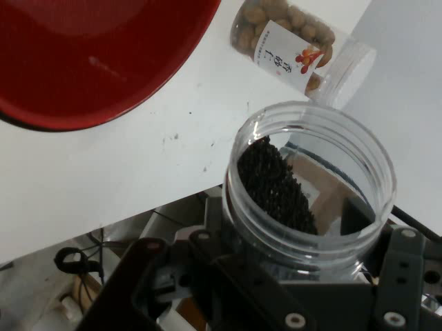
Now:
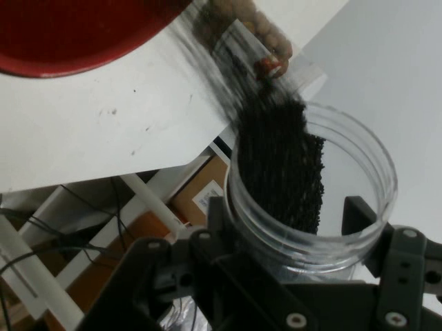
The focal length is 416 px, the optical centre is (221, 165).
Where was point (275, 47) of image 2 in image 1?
[314, 36]
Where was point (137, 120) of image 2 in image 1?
[200, 138]
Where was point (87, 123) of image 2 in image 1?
[154, 152]
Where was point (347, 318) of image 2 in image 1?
on the gripper
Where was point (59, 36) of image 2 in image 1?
[100, 85]
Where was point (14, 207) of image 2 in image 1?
[120, 238]
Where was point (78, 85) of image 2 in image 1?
[136, 121]
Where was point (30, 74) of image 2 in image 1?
[80, 125]
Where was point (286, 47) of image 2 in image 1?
[326, 34]
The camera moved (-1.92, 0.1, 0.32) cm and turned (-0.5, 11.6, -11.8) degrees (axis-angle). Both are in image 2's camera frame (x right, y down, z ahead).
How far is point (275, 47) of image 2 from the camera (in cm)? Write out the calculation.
Match in image 1: (314, 36)
Lens distortion: small
Corrected for the turn = (314, 36) rotated by (0.5, -11.6, 11.8) degrees = (253, 49)
Disparity in x = 253 - 275 = -22 px
Pixels from centre = 253 - 221 = 32 px
Depth = (focal length · move right - pixels from centre · move ahead) / disparity = (416 · (-1.92) - 32 · 0.32) / (-22) = (-798.72 - 10.24) / (-22) = -808.96 / (-22) = 36.8 cm
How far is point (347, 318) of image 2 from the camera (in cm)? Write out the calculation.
Match in image 1: it moves with the camera, so can't triangulate
Depth ≈ 10.3 cm
